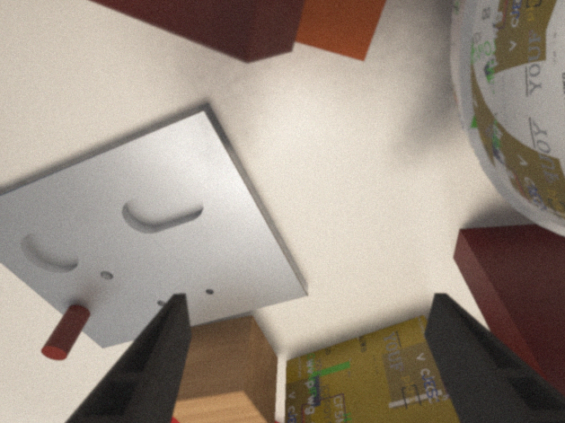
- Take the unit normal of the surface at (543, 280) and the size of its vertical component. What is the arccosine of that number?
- 90°
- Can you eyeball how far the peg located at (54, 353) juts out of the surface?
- 27 mm
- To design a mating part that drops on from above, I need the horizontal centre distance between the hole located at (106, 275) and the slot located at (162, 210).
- 59 mm
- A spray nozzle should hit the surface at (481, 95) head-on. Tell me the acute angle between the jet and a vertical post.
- 55°
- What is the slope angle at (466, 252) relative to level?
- 90°
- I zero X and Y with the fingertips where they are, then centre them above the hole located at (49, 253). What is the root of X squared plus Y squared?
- 137 mm
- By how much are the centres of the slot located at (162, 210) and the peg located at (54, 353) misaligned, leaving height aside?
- 99 mm
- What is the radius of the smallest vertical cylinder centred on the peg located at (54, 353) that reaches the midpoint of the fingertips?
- 157 mm
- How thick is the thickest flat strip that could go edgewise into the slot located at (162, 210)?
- 21 mm
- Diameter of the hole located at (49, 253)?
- 28 mm
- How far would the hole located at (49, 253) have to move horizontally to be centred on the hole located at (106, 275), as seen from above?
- 29 mm
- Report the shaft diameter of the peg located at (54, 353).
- 13 mm
